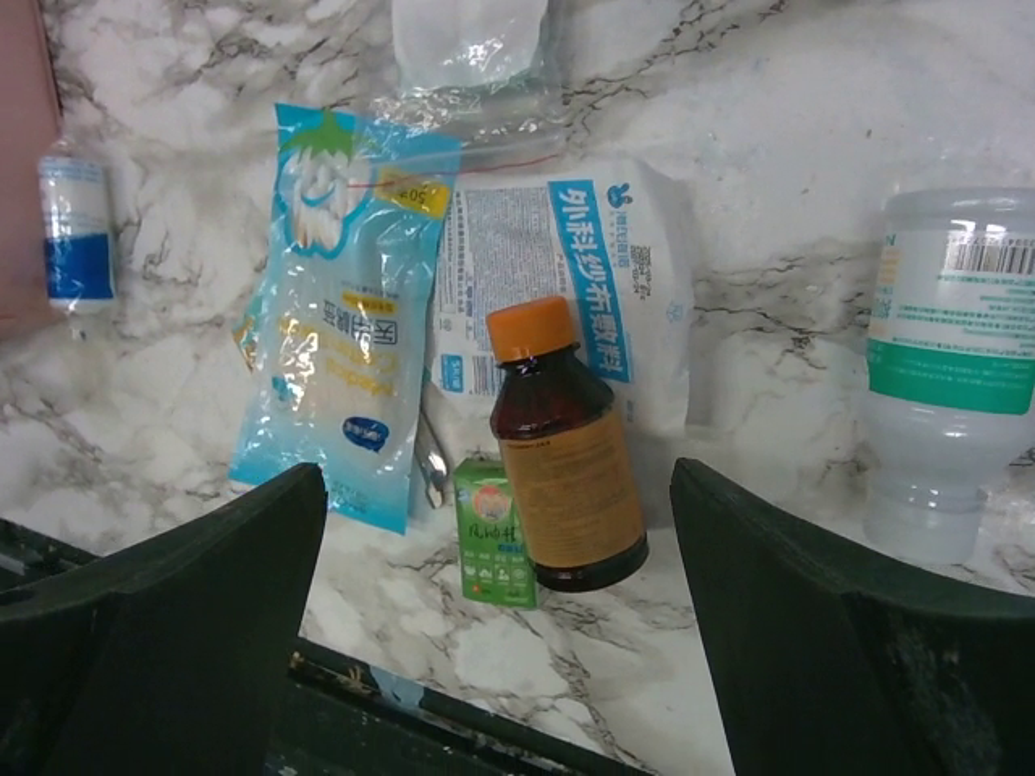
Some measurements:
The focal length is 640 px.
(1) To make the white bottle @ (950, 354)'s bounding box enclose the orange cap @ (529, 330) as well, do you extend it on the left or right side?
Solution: left
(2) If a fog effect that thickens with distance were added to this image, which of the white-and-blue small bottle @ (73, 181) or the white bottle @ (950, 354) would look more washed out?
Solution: the white-and-blue small bottle
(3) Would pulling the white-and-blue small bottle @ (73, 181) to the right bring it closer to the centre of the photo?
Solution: yes
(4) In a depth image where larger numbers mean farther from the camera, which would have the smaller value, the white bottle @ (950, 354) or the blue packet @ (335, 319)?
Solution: the white bottle
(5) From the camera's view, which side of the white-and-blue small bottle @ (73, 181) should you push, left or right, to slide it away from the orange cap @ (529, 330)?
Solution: right
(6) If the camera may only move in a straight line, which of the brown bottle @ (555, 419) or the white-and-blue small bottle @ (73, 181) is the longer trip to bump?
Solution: the white-and-blue small bottle
